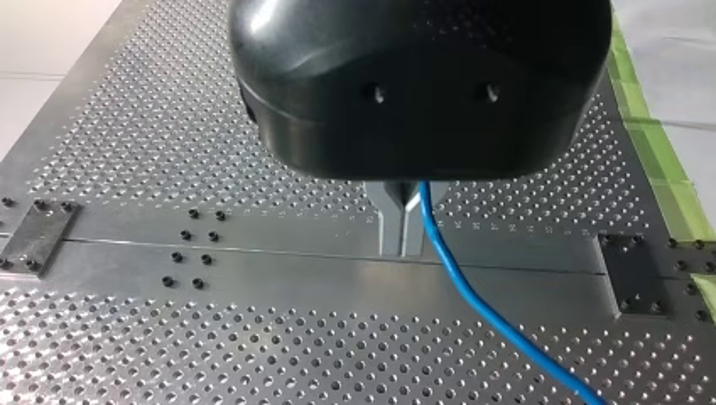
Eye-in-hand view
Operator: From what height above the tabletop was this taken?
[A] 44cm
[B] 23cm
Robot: A
